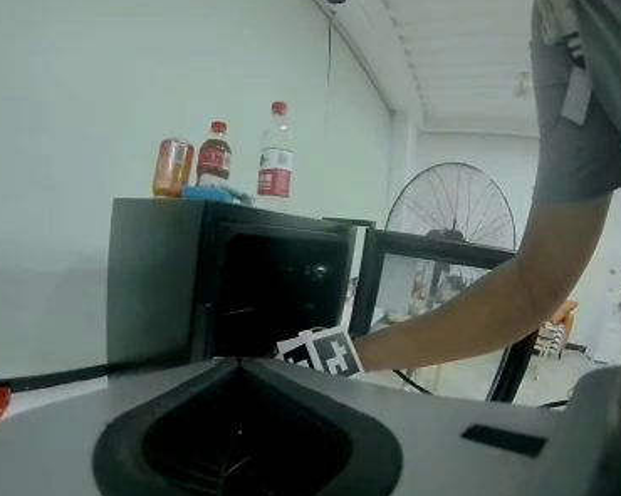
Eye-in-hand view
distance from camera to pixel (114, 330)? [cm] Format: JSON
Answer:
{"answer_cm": 37.3}
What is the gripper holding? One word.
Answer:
Nothing
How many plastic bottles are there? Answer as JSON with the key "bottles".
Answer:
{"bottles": 2}
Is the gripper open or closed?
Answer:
I can't tell from this view whether the gripper is open or closed.
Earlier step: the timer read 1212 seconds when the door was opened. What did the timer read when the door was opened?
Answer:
1212 seconds
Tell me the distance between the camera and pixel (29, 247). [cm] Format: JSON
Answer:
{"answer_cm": 38.6}
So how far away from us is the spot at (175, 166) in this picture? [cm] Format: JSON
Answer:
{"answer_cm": 38.9}
